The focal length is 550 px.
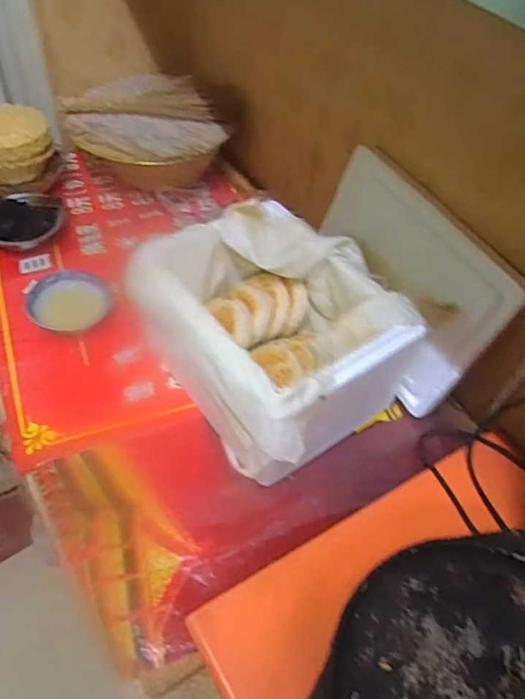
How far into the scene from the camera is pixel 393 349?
2.491ft

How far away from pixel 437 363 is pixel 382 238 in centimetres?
21.5

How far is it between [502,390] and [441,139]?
0.395 m

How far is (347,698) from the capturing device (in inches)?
23.02

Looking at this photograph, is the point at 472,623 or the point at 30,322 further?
the point at 30,322

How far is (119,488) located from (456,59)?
2.515 feet

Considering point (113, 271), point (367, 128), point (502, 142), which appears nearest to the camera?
point (502, 142)

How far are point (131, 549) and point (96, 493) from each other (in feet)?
0.355

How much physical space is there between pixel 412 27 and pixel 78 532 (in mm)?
867

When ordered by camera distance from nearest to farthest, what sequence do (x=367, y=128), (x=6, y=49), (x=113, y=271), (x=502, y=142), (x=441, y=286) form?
1. (x=502, y=142)
2. (x=441, y=286)
3. (x=367, y=128)
4. (x=113, y=271)
5. (x=6, y=49)

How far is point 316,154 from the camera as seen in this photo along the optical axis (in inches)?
41.22

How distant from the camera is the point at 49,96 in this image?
4.251 ft

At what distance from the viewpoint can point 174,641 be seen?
0.678 metres

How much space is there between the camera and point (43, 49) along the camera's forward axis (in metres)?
1.206

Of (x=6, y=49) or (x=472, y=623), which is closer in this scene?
(x=472, y=623)

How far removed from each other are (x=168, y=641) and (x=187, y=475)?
0.232 meters

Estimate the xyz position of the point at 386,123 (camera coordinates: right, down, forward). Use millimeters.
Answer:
(202, -369, 898)

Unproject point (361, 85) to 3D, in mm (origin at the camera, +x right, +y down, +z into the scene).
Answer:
(164, -437, 912)

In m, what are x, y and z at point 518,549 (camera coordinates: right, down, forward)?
(0.323, 0.253, 0.692)

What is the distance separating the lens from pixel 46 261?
110.4 cm

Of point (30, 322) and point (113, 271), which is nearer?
point (30, 322)

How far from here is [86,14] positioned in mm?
1158

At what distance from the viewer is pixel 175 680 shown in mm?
659
